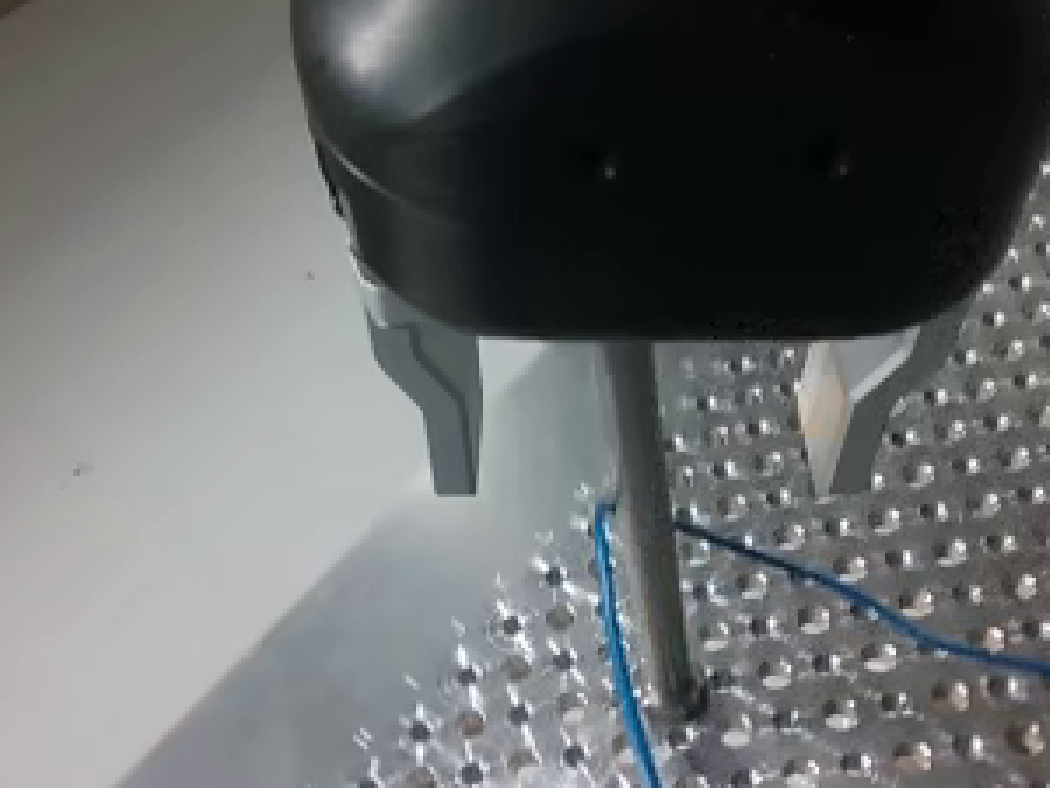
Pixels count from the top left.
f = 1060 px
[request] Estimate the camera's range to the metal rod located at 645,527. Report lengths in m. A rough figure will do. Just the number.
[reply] 0.22
